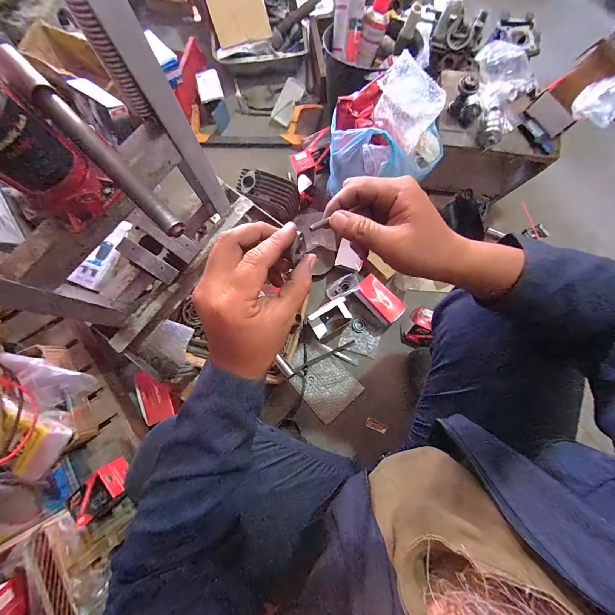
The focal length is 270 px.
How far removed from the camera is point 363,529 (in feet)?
0.82

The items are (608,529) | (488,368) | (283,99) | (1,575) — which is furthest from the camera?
(283,99)

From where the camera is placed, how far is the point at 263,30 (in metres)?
0.82

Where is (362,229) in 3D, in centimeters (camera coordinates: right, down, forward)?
(4.7, -6.7, 23.3)

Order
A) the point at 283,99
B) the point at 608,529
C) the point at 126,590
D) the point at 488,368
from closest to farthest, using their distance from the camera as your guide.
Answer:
the point at 608,529
the point at 126,590
the point at 488,368
the point at 283,99

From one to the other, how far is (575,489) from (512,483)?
3.5 centimetres

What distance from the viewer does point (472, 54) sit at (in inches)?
26.51

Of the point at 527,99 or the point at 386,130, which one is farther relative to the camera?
the point at 527,99

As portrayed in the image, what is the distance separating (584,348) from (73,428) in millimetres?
790

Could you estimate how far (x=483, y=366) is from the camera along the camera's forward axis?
1.180 ft

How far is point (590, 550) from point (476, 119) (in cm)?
74.6

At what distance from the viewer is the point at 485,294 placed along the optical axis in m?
0.29

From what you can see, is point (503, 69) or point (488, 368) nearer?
point (488, 368)

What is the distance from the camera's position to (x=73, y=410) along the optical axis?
0.54m

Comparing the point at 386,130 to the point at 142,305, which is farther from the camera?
the point at 142,305

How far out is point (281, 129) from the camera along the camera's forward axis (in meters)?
0.89

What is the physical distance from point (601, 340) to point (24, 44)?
143.7 centimetres

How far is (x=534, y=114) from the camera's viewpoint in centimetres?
61.2

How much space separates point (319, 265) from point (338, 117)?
332mm

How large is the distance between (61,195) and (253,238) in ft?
0.82

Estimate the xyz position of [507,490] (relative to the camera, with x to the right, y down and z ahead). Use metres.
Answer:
(0.150, 0.137, 0.203)

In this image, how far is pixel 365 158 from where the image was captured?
52.2cm

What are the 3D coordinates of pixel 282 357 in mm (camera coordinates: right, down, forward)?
(-62, 123, 666)
